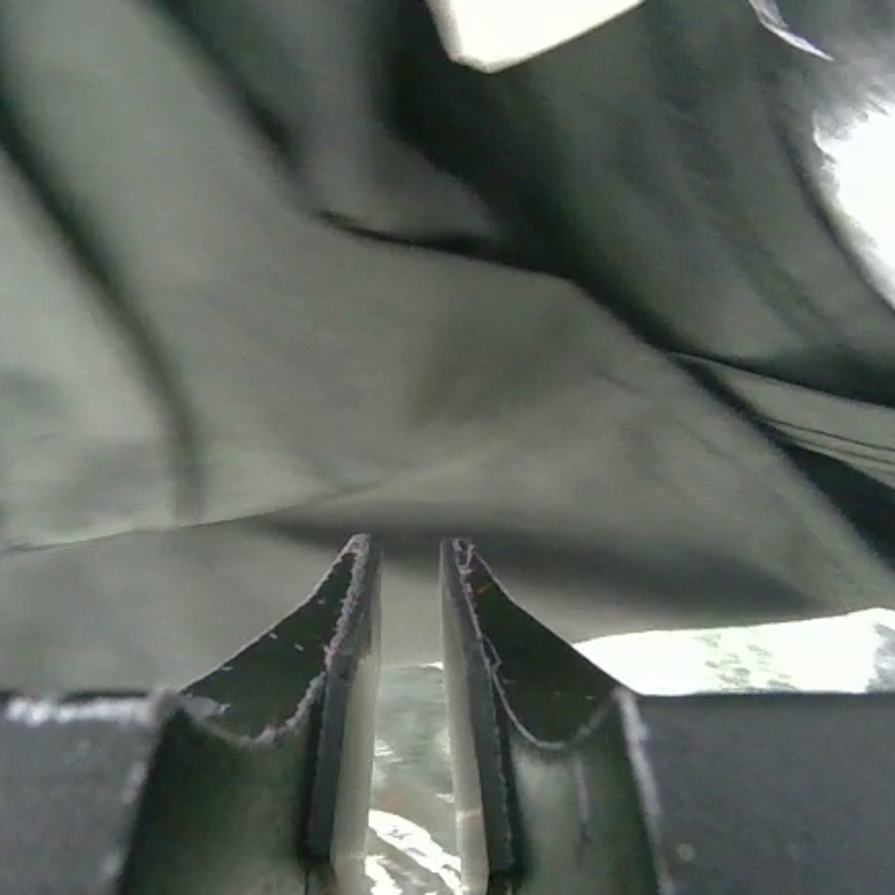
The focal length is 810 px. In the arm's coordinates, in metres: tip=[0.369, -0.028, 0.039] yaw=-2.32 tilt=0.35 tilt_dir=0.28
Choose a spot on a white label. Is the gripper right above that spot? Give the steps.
White label: pixel (506, 7)
Spot straight below the gripper: (454, 447)
Gap right in the image: about 0.007 m
Gap up in the image: about 0.086 m
Image right, in the arm's axes = (cos(yaw), sin(yaw)) = (cos(-2.32), sin(-2.32)) = (-0.681, -0.732)
Image up, in the arm's axes = (-sin(yaw), cos(yaw)) = (0.732, -0.681)
Move = gap right * image right + gap up * image up = 0.007 * (-0.681, -0.732) + 0.086 * (0.732, -0.681) = (0.058, -0.064) m
New position = tip + move = (0.369, -0.028) + (0.058, -0.064) = (0.427, -0.092) m
Length of the move = sqrt(0.058^2 + (-0.064)^2) = 0.086 m
Lined up (within 0.02 m)? 0.086 >= 0.02, so no
